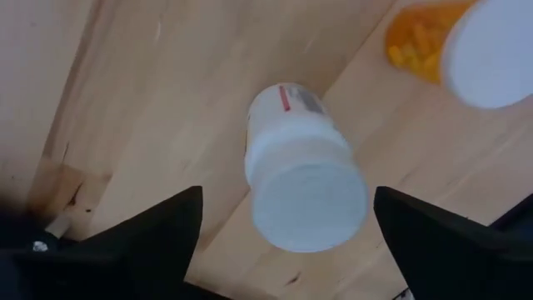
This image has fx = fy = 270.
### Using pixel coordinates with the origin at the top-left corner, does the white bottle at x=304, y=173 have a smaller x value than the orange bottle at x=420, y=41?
Yes.

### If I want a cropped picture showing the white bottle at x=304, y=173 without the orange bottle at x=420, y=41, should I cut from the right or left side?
Right.

